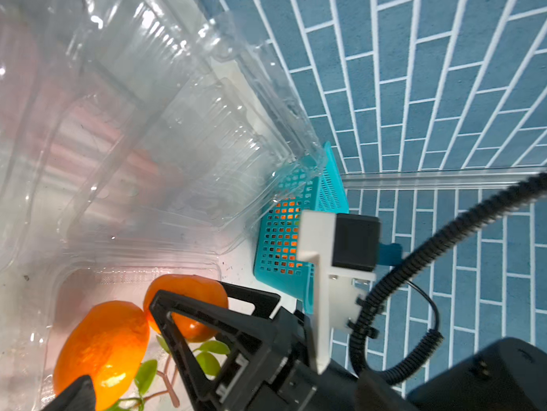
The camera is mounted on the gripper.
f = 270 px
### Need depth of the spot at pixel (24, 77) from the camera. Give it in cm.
14.7 cm

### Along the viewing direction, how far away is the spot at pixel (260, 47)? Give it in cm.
40.9 cm

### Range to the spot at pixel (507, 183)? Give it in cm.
70.9 cm

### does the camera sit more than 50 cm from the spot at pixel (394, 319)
yes

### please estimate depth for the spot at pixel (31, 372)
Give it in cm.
14.6 cm

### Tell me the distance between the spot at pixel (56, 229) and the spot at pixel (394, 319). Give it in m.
0.749 m

